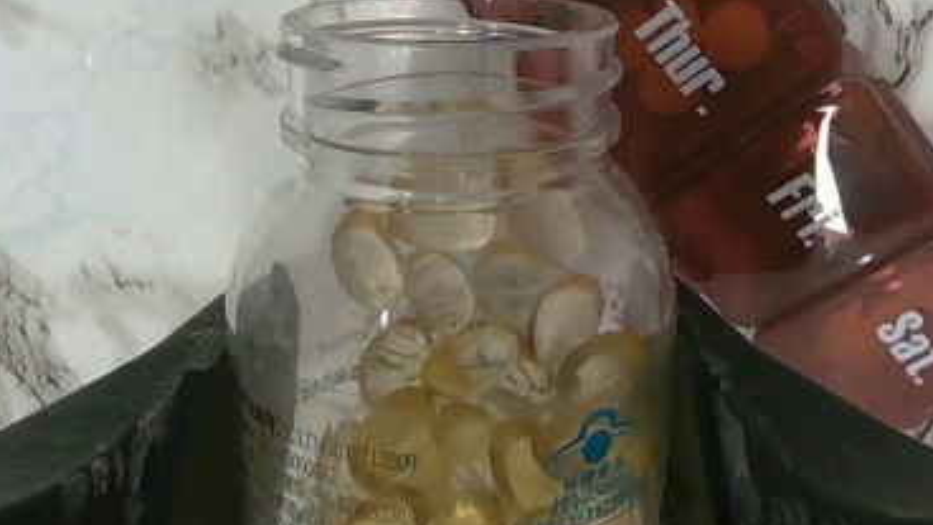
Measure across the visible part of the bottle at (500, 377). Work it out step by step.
Real size ≈ 4.6 cm
Endpoints: (239, 377), (670, 377)
Size in pixels = 670 - 239 = 431 px
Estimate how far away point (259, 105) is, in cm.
17.7
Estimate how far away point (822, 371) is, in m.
0.15
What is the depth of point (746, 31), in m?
0.14
